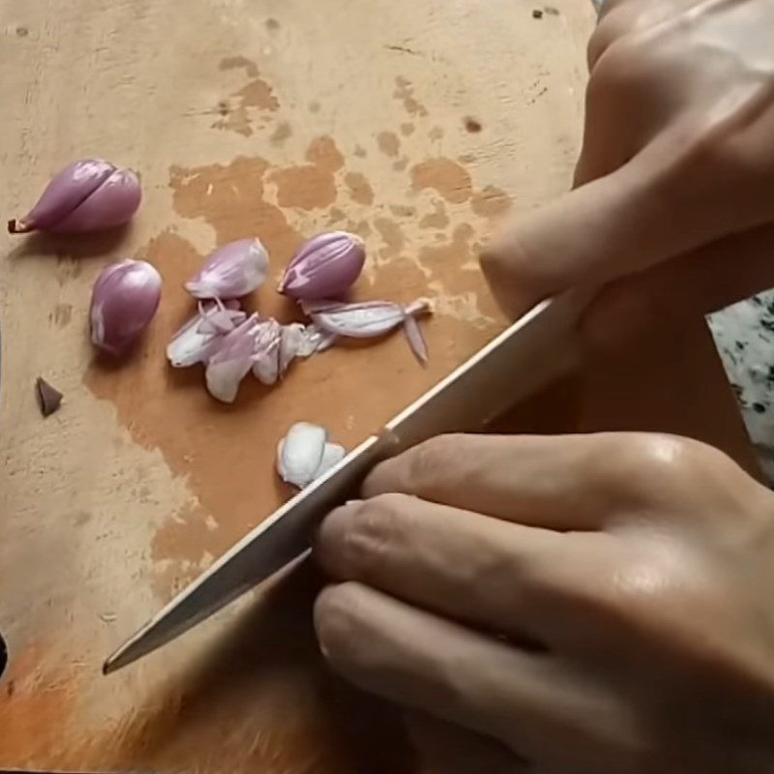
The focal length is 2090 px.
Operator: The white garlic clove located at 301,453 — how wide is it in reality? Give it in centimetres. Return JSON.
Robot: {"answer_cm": 1.4}
